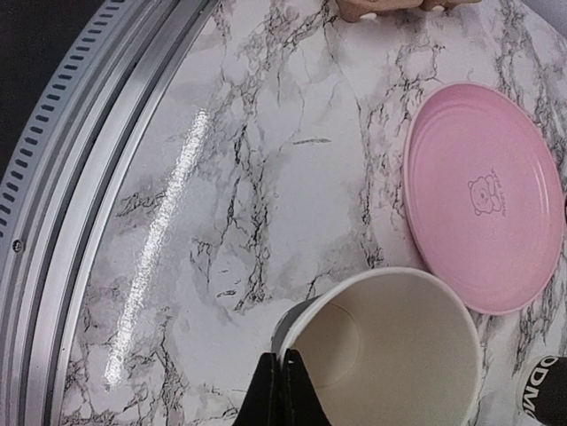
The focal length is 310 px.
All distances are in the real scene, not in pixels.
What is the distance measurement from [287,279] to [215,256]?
0.051 meters

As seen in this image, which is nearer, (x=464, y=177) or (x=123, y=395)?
(x=123, y=395)

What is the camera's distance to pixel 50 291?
185mm

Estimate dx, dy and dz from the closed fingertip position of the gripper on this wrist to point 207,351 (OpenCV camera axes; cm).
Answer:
(-4.8, 4.3, 9.6)

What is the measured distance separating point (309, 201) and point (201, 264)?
0.086 metres

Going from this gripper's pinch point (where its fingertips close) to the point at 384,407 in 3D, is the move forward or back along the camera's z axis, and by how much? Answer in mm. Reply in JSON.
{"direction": "forward", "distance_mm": 29}

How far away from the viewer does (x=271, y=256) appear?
0.671 feet

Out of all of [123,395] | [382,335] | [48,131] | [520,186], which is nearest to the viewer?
[382,335]

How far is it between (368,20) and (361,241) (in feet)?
0.699

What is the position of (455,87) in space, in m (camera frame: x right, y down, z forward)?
(0.153, -0.105, 0.216)

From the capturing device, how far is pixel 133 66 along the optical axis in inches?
8.73

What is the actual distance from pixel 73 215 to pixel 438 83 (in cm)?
33.4

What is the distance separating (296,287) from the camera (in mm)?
202

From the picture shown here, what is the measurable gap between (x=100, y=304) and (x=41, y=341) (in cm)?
7.2

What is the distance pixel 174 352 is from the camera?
18.7 centimetres

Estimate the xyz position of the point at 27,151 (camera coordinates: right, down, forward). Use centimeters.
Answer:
(-21.6, -5.2, 20.1)

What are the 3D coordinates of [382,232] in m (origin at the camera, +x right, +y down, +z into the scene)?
(0.078, 0.015, 0.215)

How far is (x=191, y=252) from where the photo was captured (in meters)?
0.200

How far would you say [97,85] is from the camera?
0.709 ft

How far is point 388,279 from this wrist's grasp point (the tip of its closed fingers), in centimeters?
5.3

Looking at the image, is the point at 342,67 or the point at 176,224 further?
the point at 342,67

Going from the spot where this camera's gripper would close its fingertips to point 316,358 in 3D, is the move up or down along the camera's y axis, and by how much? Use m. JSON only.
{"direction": "down", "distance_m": 0.034}

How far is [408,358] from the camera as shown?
5.06 inches

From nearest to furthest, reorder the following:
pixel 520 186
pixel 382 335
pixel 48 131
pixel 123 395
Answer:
pixel 382 335 < pixel 123 395 < pixel 48 131 < pixel 520 186

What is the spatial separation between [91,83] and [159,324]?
0.205 metres

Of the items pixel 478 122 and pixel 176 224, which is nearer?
pixel 176 224

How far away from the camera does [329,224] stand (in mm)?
212
